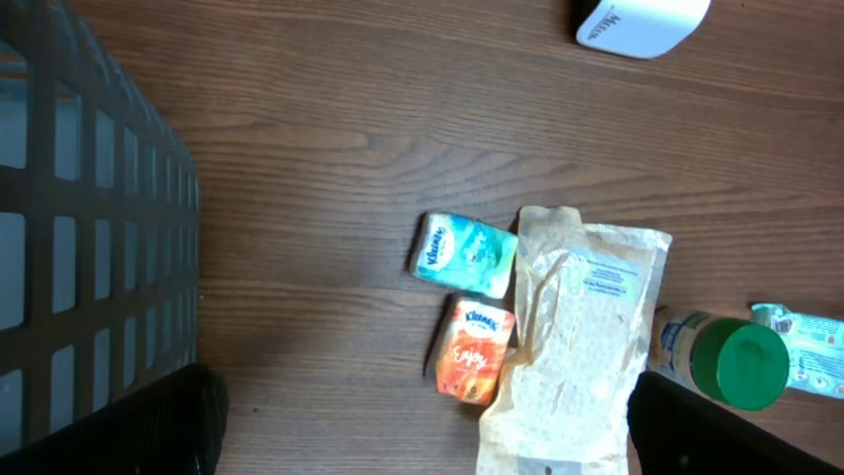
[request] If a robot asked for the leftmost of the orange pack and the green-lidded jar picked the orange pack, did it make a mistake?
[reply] no
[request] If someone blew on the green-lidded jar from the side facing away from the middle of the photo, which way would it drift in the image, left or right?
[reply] left
